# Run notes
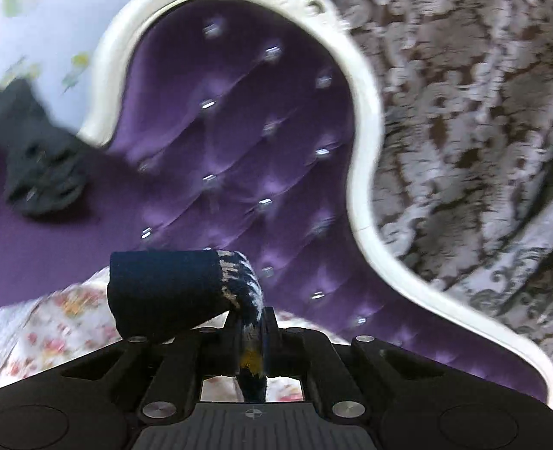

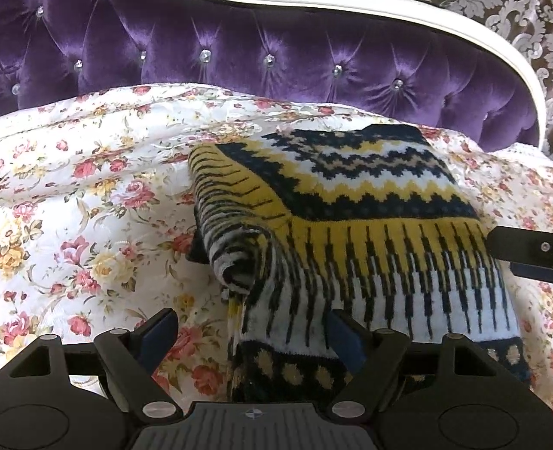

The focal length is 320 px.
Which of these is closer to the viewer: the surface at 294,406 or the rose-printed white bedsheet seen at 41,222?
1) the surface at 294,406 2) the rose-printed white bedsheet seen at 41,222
1
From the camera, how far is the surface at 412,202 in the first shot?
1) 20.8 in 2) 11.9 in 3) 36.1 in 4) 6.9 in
1
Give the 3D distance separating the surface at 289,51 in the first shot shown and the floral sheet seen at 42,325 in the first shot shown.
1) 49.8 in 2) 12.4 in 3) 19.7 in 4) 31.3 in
3
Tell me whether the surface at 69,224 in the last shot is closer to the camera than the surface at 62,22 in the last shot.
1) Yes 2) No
1
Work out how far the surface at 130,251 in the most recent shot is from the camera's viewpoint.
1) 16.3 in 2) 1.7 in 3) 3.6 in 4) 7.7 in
4
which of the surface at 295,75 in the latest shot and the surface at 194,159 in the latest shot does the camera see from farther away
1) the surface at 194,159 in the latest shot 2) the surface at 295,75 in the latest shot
2
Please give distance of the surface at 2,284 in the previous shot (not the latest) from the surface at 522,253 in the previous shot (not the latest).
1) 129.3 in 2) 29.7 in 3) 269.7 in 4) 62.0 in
2
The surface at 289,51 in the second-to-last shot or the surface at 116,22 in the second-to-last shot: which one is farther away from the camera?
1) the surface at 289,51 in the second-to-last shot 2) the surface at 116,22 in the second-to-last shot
1
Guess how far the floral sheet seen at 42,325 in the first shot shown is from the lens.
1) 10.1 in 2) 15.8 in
1
